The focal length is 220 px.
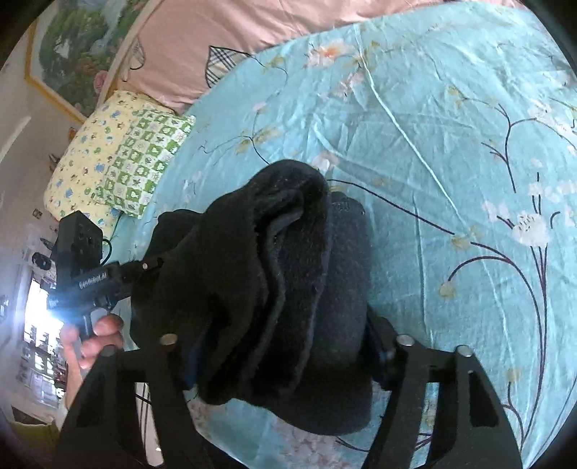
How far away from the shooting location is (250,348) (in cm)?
7.9

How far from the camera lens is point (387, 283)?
0.361ft

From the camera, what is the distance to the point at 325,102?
24.7cm

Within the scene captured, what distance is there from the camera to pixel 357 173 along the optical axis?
0.541ft

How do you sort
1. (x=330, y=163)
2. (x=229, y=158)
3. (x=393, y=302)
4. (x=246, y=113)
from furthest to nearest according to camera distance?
(x=246, y=113) > (x=229, y=158) > (x=330, y=163) > (x=393, y=302)

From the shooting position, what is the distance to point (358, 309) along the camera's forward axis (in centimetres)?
8.9

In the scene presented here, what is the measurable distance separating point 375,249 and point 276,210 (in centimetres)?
6.7

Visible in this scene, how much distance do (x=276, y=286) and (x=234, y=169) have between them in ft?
0.830

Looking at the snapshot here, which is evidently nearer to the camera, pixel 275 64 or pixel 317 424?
pixel 317 424

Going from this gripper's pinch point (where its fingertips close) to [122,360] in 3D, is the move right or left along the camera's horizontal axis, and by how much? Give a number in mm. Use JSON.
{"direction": "left", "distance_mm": 64}

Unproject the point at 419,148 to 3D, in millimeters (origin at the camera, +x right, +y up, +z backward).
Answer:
(96, 66, -132)

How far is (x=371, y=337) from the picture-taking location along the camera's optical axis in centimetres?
8.1

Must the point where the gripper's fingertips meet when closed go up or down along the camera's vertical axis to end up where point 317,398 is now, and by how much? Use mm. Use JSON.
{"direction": "down", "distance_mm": 31}

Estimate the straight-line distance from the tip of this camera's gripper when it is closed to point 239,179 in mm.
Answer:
195

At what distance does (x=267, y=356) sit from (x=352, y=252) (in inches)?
2.35

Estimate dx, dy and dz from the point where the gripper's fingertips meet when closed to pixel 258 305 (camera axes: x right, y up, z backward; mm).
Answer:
(-12, 12, 49)

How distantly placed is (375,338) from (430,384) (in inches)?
1.59

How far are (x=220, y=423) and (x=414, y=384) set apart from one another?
17.3 cm

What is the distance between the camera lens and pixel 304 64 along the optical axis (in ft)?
1.088

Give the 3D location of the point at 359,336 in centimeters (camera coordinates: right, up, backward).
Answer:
(3.1, -4.2, -8.5)

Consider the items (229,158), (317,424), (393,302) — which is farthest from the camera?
(229,158)

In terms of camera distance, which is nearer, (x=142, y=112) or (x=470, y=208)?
(x=470, y=208)

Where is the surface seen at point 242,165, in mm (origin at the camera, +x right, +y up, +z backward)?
(-61, 99, -287)

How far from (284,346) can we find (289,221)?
52 mm

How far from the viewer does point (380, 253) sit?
12.0cm

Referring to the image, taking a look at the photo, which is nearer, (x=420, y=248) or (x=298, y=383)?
(x=298, y=383)

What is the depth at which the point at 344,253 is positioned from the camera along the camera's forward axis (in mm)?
97
